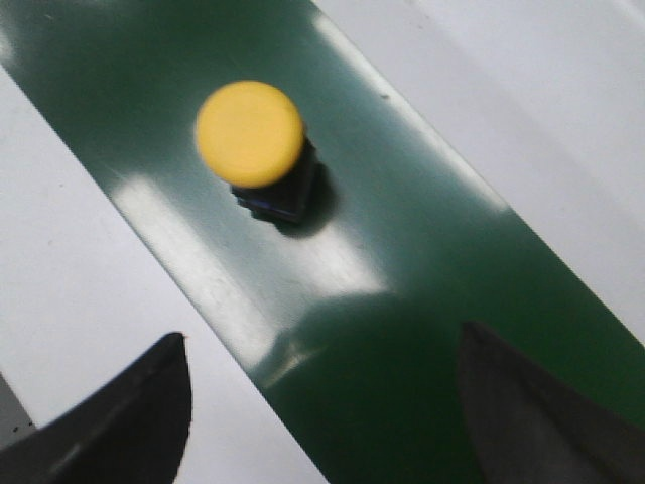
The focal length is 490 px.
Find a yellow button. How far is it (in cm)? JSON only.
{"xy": [249, 130], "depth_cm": 17.2}
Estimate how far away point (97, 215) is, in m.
0.328
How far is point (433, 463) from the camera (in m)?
0.221
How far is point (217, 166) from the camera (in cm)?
17.3
